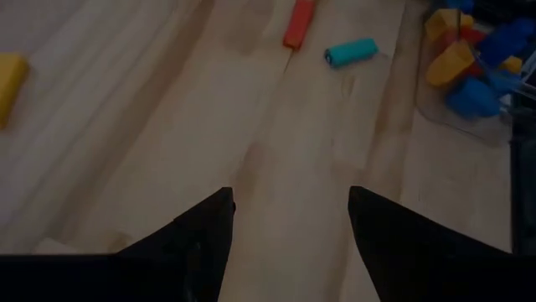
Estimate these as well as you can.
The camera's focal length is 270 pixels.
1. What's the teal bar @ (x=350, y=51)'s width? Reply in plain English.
From the image, the width of the teal bar @ (x=350, y=51) is estimated at 28 mm.
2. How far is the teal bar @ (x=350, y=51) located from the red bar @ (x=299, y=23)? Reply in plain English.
The red bar @ (x=299, y=23) lies at a distance from the teal bar @ (x=350, y=51) of about 79 mm.
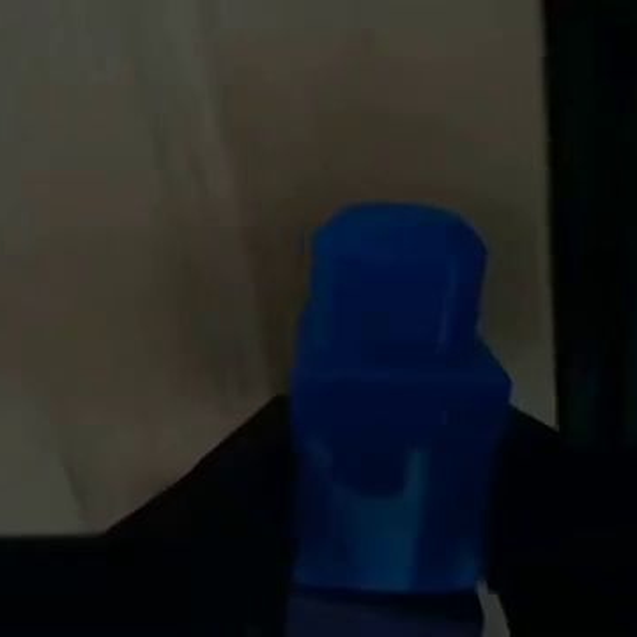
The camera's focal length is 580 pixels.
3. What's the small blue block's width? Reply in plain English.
From the image, the width of the small blue block is estimated at 31 mm.
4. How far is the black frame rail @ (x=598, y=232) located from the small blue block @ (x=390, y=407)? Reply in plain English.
The small blue block lies at a distance from the black frame rail of about 60 mm.
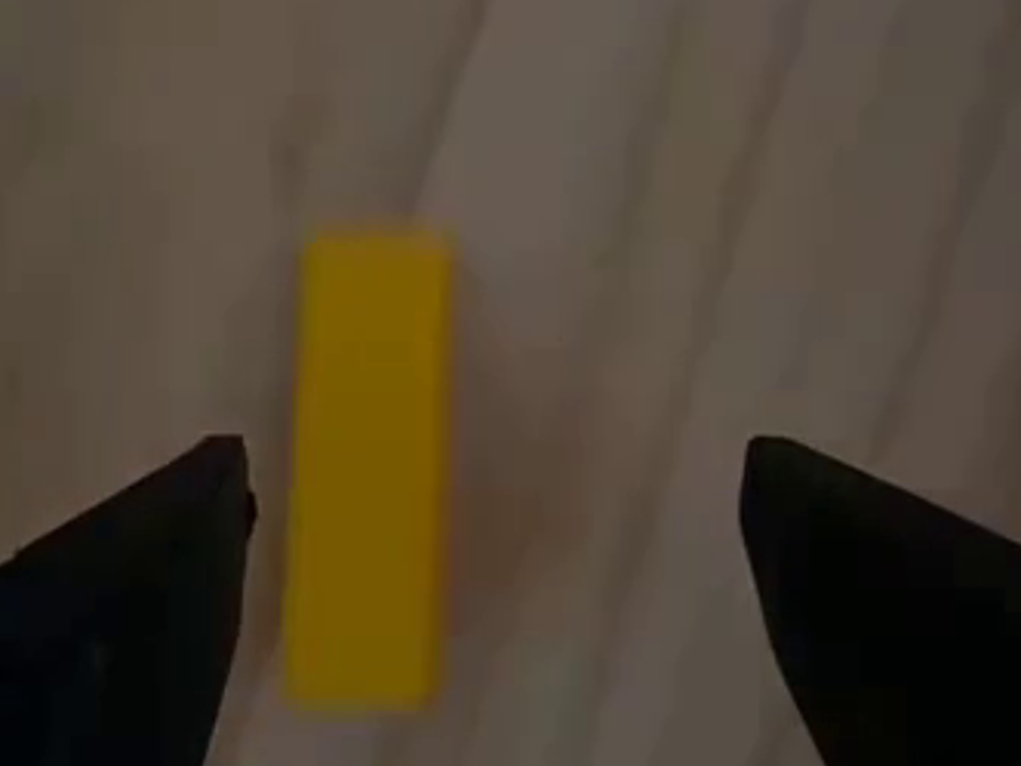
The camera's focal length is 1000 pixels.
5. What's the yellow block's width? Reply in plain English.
From the image, the width of the yellow block is estimated at 25 mm.
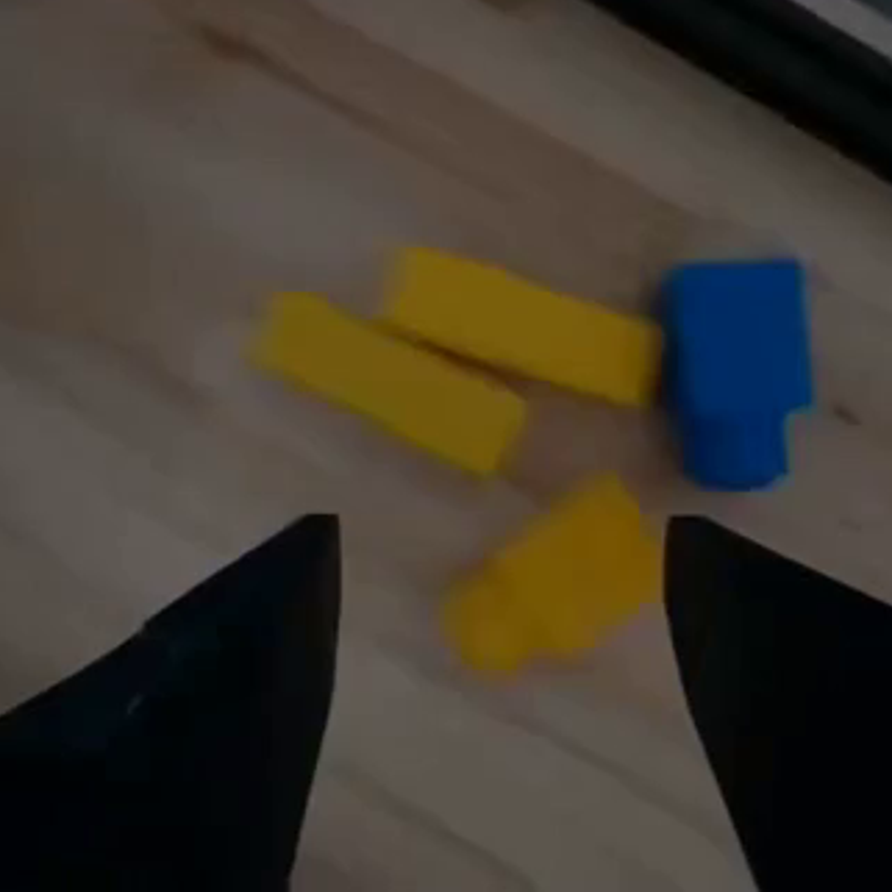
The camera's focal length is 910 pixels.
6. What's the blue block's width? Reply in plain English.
From the image, the width of the blue block is estimated at 36 mm.
